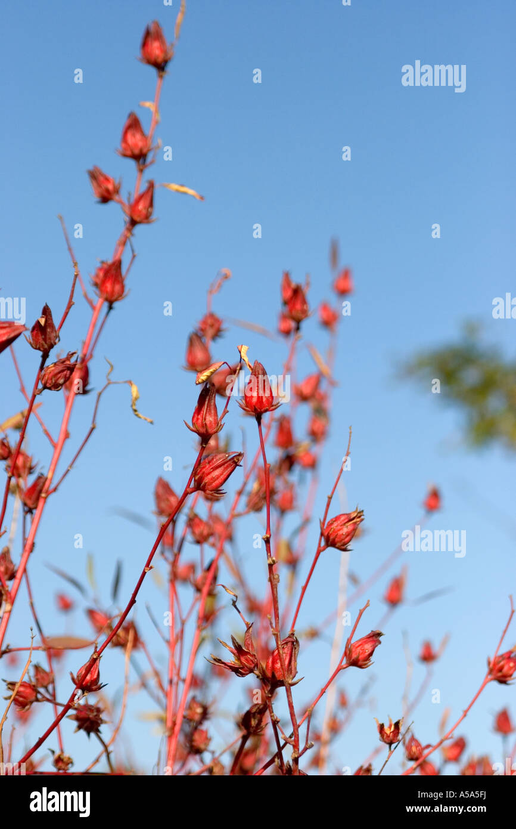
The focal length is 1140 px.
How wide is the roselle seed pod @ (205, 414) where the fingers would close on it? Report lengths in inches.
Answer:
~1.0 inches
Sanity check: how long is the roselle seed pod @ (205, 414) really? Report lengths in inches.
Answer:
~1.7 inches
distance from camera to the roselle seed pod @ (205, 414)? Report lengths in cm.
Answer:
~83.9 centimeters
